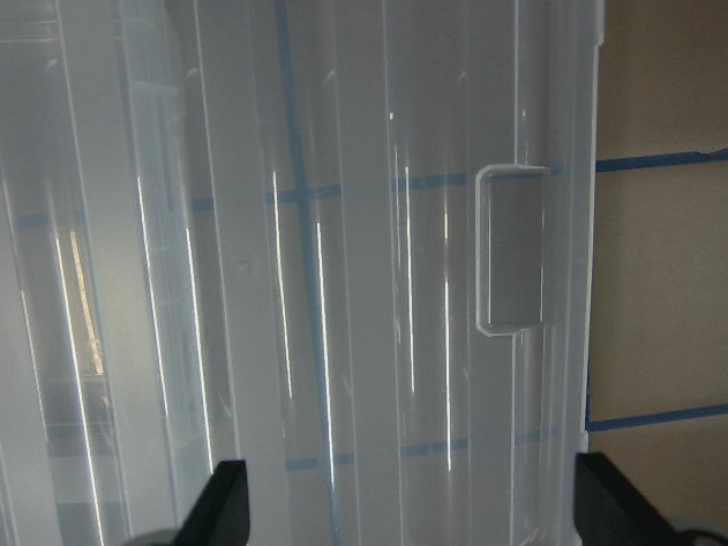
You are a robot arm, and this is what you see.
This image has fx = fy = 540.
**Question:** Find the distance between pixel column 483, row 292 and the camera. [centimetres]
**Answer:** Around 46.9 cm.

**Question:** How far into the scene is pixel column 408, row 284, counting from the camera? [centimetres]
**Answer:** 46.2 cm, roughly.

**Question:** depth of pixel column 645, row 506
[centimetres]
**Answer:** It's about 11.5 cm away.

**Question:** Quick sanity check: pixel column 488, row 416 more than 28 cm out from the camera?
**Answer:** yep

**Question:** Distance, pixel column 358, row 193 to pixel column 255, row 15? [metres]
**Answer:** Just about 0.156 m.

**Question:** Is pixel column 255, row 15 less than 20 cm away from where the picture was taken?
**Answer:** nope

